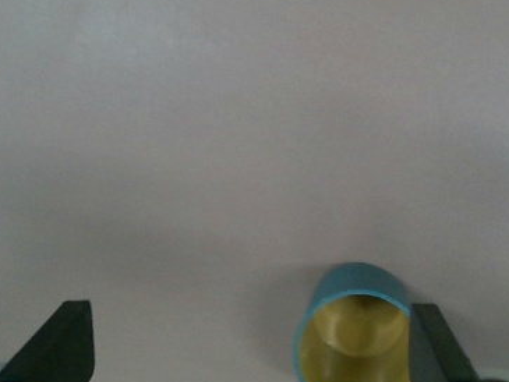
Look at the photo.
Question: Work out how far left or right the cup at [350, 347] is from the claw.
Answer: For the cup at [350, 347]: 6.1cm right.

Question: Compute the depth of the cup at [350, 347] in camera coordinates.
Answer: It's 42.0cm away.

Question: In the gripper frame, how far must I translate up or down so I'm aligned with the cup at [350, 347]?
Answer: Target offset 12.9cm down.

